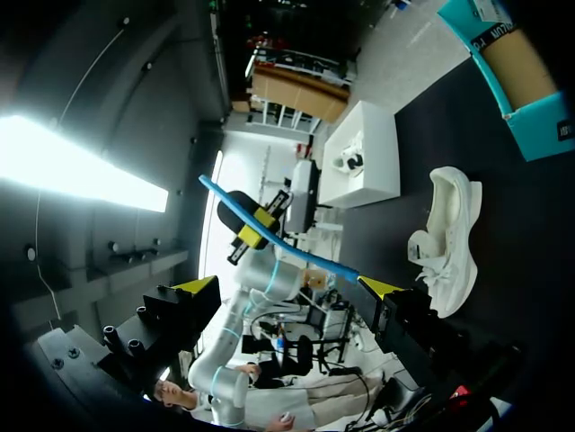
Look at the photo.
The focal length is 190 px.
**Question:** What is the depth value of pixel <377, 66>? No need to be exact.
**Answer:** 181 cm

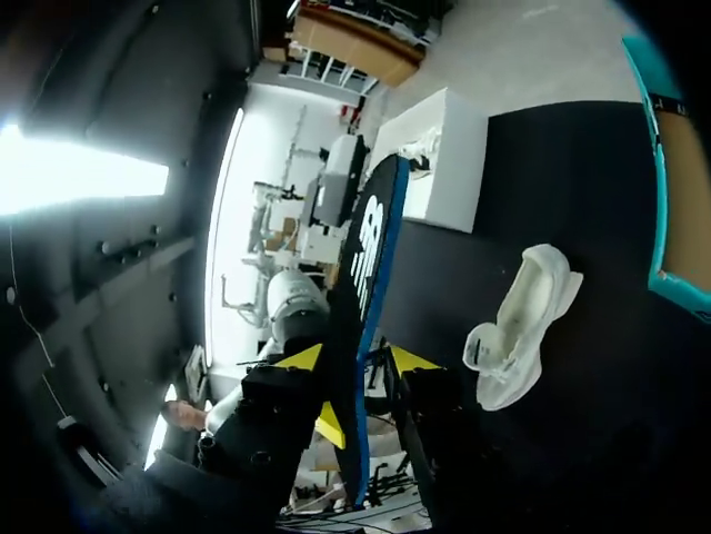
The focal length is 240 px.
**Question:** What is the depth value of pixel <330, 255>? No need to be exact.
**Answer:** 401 cm

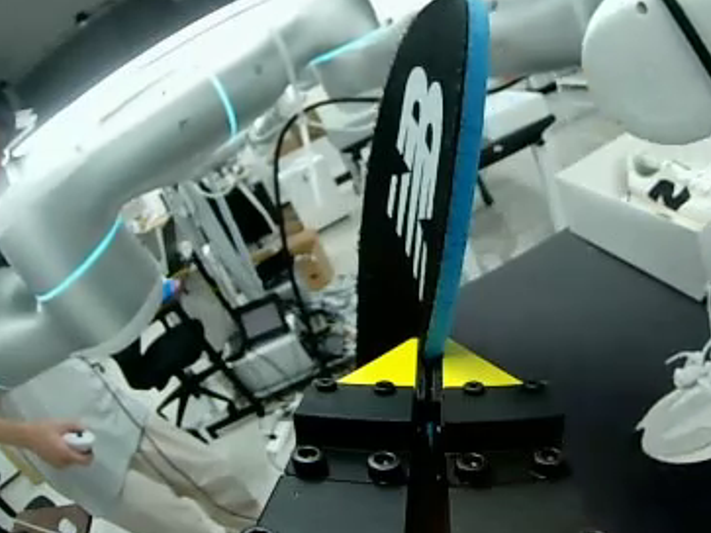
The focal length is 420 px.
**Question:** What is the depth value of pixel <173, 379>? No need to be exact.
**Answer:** 250 cm

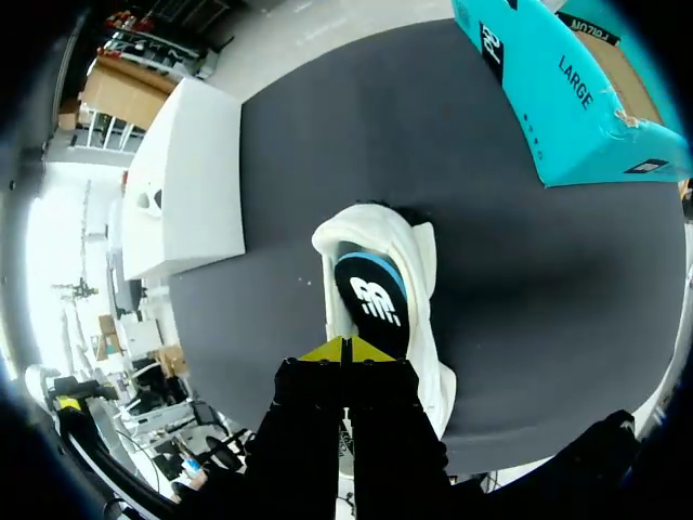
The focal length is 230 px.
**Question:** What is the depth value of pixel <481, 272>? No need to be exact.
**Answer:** 20 cm

